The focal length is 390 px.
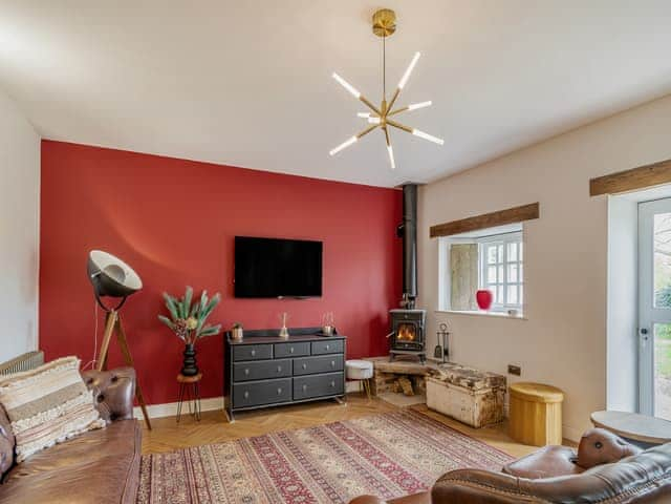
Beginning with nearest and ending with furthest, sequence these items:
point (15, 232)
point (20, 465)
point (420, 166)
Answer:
point (20, 465) → point (15, 232) → point (420, 166)

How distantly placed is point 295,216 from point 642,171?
11.1 ft

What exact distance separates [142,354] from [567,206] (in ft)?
14.2

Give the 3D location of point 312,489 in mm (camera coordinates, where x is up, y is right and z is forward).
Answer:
(-1574, -149, 2584)

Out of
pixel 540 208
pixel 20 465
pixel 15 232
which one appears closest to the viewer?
pixel 20 465

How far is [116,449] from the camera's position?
207 centimetres

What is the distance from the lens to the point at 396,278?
5.48 metres

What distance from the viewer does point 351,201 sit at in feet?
17.1

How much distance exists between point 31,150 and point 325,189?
3.00m

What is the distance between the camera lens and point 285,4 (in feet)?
6.16

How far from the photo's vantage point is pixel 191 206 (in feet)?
14.0

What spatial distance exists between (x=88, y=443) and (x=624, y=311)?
3.93 meters

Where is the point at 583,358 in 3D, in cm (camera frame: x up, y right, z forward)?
(-90, 209, 329)

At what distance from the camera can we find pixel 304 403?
173 inches

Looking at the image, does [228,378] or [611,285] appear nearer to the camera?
[611,285]

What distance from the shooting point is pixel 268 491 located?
2.56 m

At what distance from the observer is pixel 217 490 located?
2562 mm

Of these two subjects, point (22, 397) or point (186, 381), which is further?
point (186, 381)

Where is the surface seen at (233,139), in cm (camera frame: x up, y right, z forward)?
(106, -96, 366)

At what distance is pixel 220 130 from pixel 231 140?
0.23 metres

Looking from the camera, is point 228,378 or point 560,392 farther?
point 228,378

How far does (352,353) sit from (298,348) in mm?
1094

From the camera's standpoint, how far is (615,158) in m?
3.12
